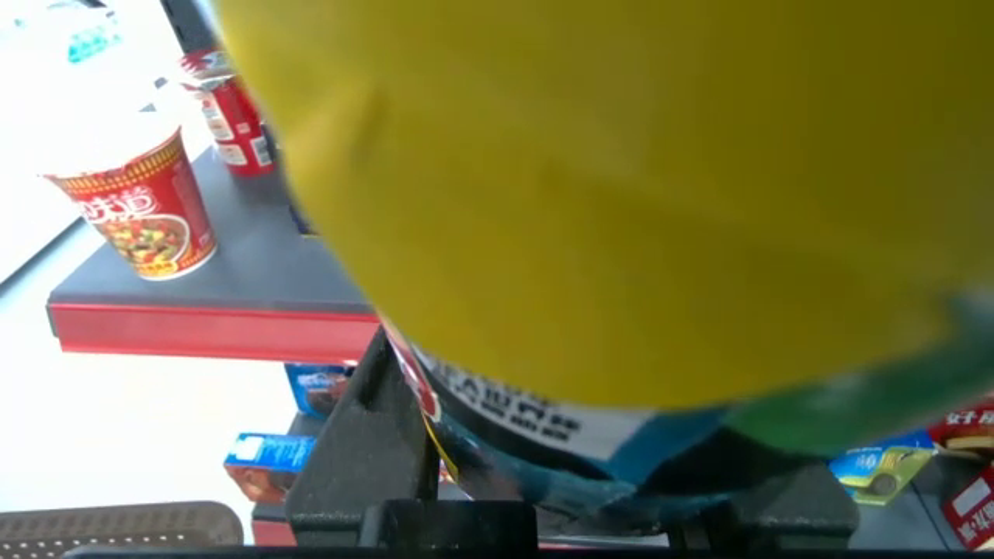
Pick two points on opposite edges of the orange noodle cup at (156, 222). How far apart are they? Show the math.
Actual size ≈ 10.4 cm
Endpoints: (107, 144), (188, 272)
Size in pixels = √((188 - 107)² + (272 - 144)²) = 151 px
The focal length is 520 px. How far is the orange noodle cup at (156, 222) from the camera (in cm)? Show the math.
Distance = focal length × actual size / size in pixels = 520 × 10.4 / 151 = 35.8 cm
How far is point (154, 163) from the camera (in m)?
0.343
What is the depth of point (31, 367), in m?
1.441
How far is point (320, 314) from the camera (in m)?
0.363
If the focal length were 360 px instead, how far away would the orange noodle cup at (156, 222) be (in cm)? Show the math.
Distance = focal length × actual size / size in pixels = 360 × 10.4 / 151 = 24.8 cm
